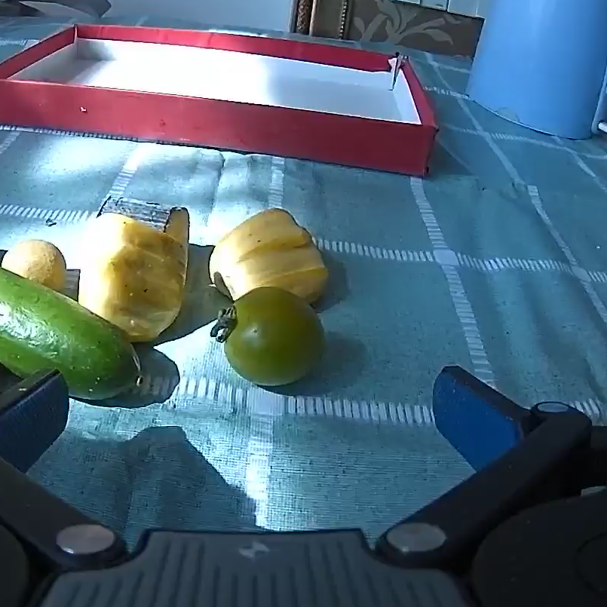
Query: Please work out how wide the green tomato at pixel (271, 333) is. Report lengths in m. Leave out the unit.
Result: 0.034
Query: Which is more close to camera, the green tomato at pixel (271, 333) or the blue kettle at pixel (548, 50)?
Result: green tomato
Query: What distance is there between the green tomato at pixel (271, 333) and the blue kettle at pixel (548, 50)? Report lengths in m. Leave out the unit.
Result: 0.443
